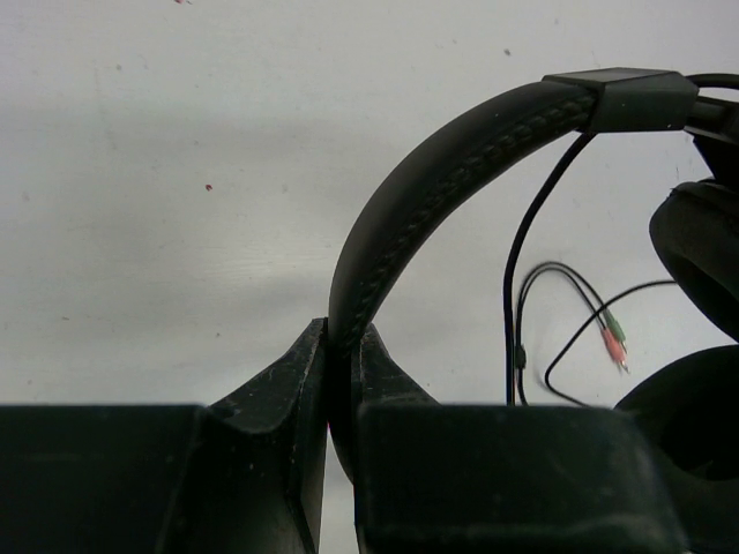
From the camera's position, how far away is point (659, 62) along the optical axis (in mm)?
480

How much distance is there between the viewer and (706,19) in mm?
510

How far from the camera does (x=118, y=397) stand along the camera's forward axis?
11.56 inches

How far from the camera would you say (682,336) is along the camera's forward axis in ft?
1.489

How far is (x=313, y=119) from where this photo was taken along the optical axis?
1.156 feet

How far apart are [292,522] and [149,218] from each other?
284 millimetres

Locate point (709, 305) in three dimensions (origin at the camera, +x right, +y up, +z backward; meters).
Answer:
(0.104, -0.007, -0.134)

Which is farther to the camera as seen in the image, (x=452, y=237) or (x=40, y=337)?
(x=452, y=237)

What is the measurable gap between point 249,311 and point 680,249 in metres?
0.263

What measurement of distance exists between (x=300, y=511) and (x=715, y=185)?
0.131 meters

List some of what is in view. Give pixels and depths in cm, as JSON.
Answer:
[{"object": "headband", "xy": [381, 248], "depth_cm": 10.1}, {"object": "headphones", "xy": [462, 150], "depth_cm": 9.8}]

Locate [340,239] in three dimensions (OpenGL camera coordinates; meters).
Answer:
(-0.016, 0.032, -0.351)

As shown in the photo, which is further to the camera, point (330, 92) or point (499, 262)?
point (499, 262)

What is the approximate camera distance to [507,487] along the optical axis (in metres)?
0.030

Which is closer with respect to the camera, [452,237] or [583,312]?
[452,237]

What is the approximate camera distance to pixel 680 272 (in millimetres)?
132

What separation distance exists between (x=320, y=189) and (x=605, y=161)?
293 mm

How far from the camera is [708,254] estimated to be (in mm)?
119
